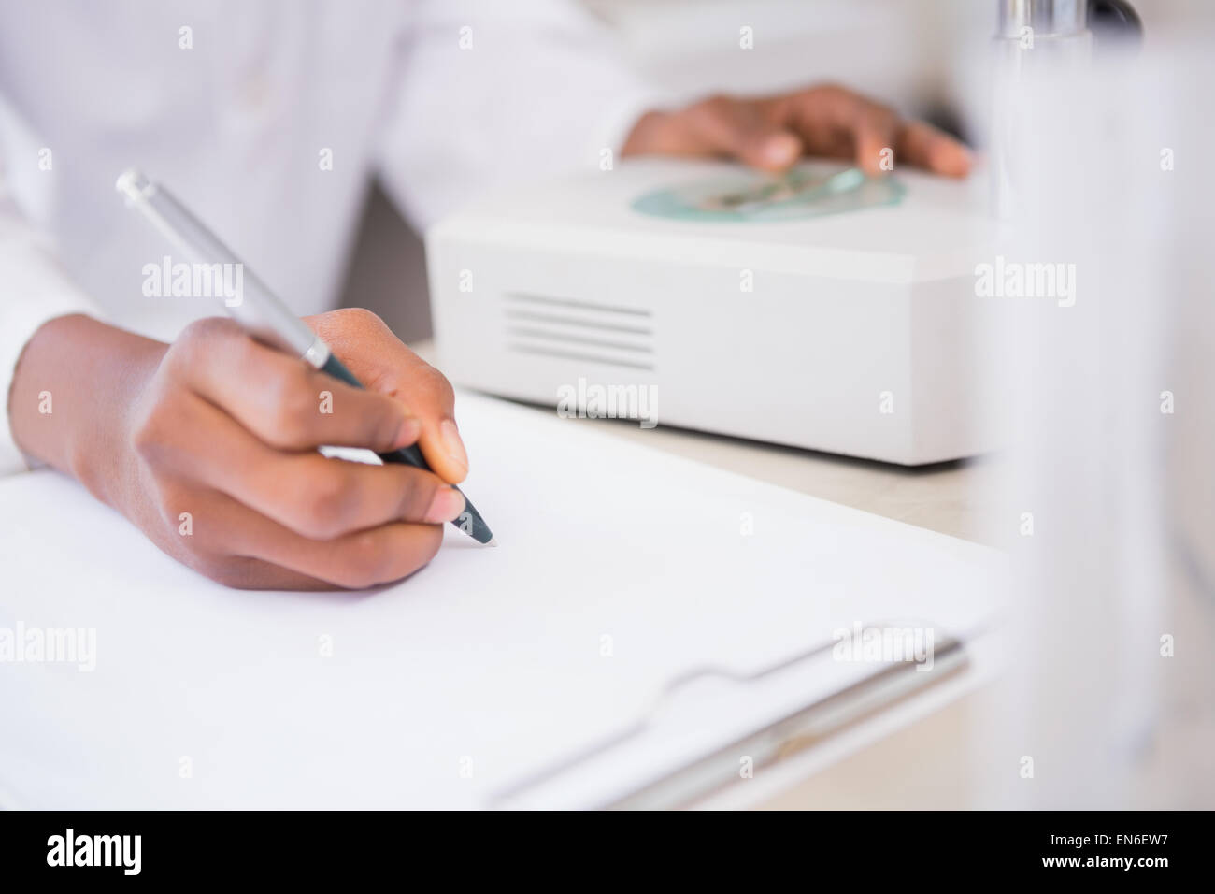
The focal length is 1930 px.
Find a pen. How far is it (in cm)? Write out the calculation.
Pixel: (264, 311)
Opposite edges: (121, 173), (493, 541)
Apparent span = sqrt((493 - 121)^2 + (541 - 173)^2) = 523 px
Physical span: about 12.5 cm
Distance from the camera = focal length * physical span / apparent span = 1930 * 12.5 / 523 = 46.1 cm
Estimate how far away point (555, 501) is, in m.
0.542
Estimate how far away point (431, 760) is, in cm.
41.1
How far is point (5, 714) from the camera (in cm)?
44.5
